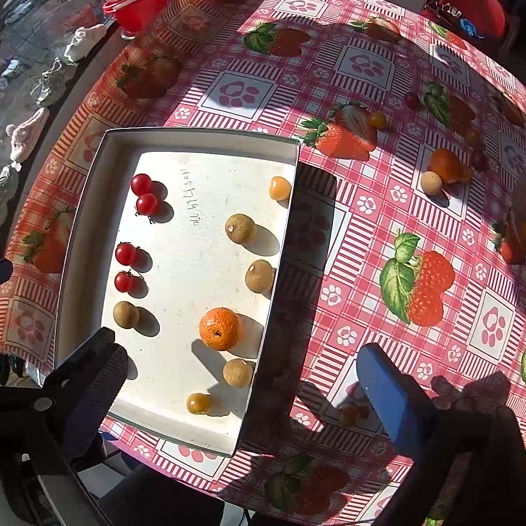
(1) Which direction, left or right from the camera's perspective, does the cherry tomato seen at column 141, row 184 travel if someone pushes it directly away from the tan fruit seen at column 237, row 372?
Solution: left
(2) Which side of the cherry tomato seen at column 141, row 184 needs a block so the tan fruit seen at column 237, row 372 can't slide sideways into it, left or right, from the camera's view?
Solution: right
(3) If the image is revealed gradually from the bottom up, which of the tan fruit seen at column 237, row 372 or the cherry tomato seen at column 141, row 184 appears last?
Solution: the cherry tomato
